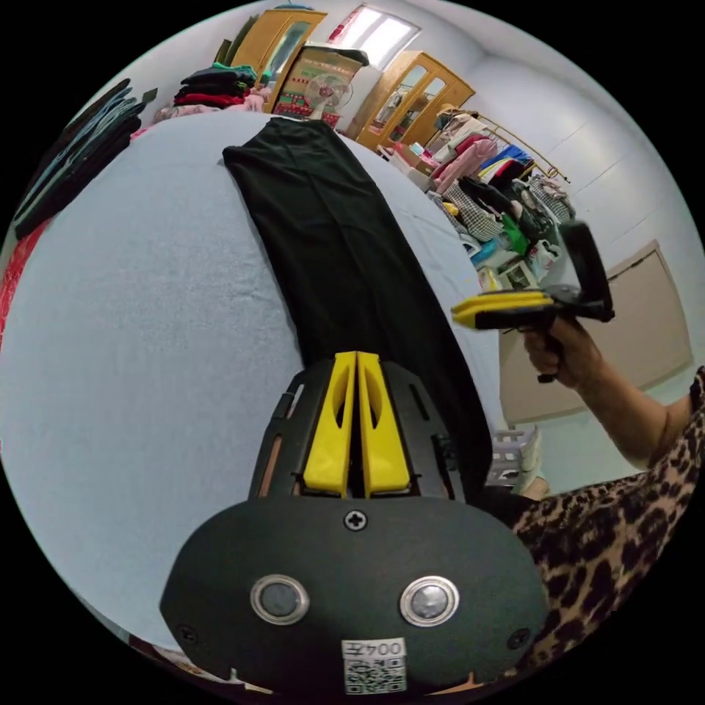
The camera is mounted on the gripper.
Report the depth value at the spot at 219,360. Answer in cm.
15.0
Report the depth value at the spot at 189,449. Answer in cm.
11.8
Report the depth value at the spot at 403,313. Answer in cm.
25.3
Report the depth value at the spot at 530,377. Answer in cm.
154.3
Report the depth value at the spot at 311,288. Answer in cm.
19.9
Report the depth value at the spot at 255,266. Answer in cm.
19.1
